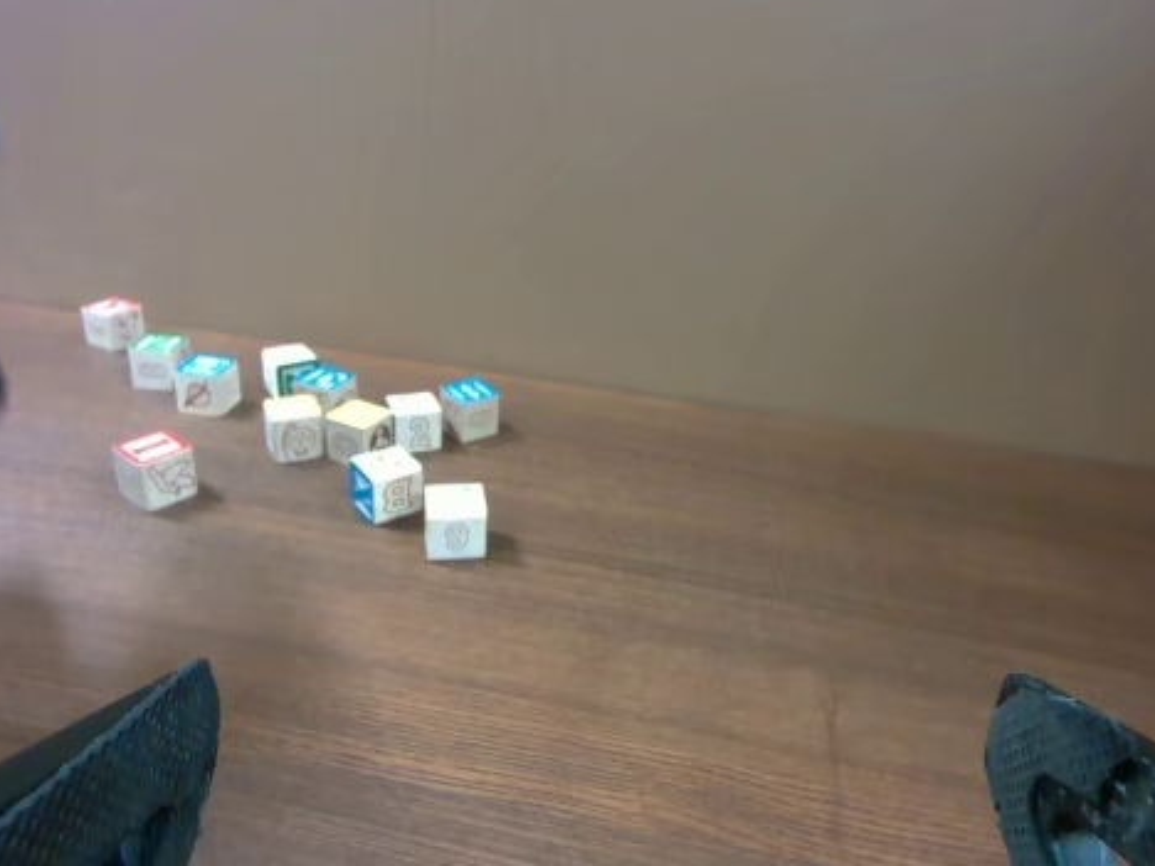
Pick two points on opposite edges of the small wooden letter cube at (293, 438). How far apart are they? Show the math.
True size ≈ 4.1 cm
Endpoints: (293, 395), (293, 462)
Size in pixels = 462 − 395 = 67 px
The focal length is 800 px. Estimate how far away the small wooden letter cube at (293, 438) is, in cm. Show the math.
Depth = focal length × true size ÷ size in pixels = 800 × 4.1 ÷ 67 = 49.0 cm
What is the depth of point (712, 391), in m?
0.635
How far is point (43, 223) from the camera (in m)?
0.645
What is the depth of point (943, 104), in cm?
52.8
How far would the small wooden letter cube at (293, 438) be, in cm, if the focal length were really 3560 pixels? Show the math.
Depth = focal length × true size ÷ size in pixels = 3560 × 4.1 ÷ 67 = 217.9 cm
